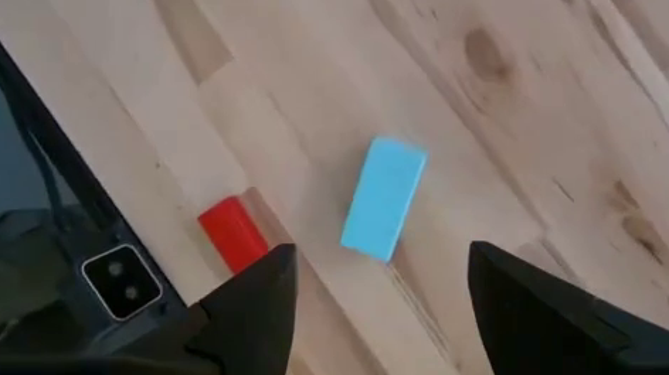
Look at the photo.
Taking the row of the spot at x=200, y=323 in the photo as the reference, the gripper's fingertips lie above it.
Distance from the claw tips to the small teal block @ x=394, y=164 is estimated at 13.6 cm.
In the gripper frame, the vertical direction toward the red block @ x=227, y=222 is down.
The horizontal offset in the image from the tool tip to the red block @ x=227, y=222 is 8.4 cm left.
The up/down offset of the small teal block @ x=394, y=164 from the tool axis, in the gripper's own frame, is 2.0 cm down.
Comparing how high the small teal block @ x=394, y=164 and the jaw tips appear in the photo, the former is higher.
